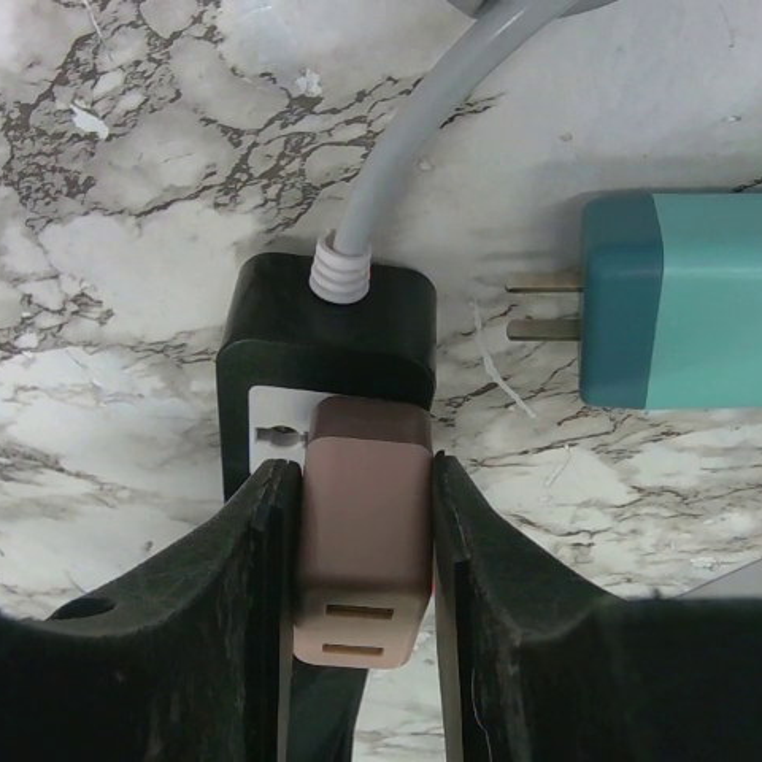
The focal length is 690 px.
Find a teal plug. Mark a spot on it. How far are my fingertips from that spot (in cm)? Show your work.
Where the fingertips would meet: at (365, 472), depth ≈ 14.9 cm
Teal plug: at (715, 269), depth ≈ 12.2 cm
Forward = object depth − fingertip depth = 12.2 − 14.9 = -2.7 cm
Right of the fingertips ≈ 6.3 cm
Down from the fingertips ≈ -4.0 cm
Distance = √(forward² + right² + down²) = √((-2.7)² + 6.3² + (-4.0)²) = 7.9 cm
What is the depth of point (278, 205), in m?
0.16
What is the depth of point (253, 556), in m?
0.09
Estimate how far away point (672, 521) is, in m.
0.21
